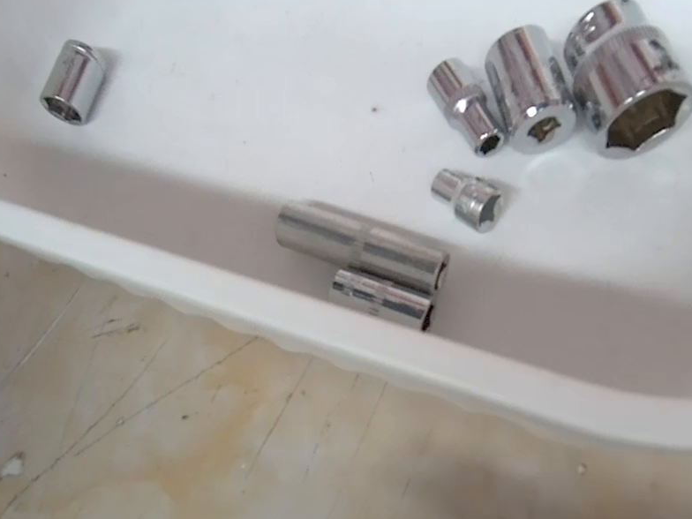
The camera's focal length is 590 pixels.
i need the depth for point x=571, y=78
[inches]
6.7 in.

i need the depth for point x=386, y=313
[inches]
5.9 in.

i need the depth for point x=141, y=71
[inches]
8.4 in.

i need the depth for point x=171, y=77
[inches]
8.3 in.

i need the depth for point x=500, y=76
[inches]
6.6 in.

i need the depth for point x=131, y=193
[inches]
7.6 in.

